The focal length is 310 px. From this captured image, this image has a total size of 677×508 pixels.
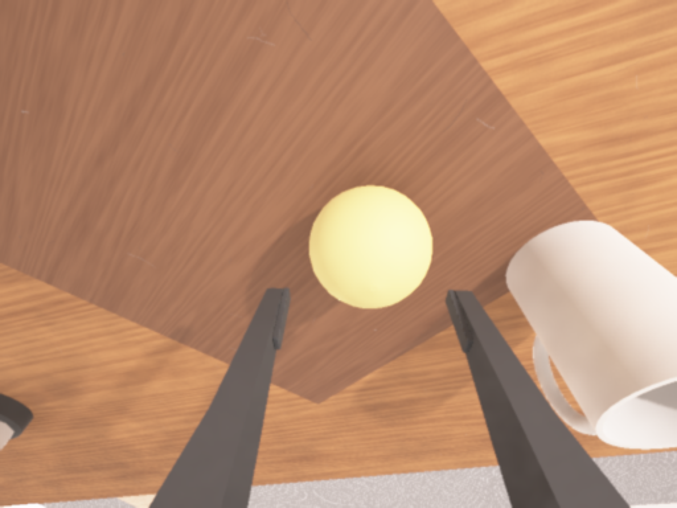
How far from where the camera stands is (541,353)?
228mm

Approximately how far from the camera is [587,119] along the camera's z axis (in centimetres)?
16.2

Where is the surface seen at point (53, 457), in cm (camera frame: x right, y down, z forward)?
(-41.3, 29.4, 45.0)

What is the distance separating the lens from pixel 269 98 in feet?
0.521

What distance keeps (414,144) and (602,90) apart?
0.305 ft

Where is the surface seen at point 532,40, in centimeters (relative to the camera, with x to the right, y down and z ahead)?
(8.9, -9.8, 14.2)

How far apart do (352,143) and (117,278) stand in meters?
0.204

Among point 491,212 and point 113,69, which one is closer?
point 113,69

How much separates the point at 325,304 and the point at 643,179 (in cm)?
21.7

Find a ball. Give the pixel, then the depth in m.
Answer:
(370, 246), 0.140 m

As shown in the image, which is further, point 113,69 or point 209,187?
point 209,187

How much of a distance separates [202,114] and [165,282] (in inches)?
5.30

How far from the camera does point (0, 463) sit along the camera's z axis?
47.0 cm

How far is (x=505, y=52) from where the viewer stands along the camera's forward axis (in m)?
0.145

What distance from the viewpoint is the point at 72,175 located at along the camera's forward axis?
0.611 ft

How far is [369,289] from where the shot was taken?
14.6 cm

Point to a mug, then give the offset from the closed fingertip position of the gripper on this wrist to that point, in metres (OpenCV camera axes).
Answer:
(602, 331), offset (0.114, 0.020, 0.019)

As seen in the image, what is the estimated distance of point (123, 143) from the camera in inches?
6.86

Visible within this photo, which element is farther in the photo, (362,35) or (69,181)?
(69,181)
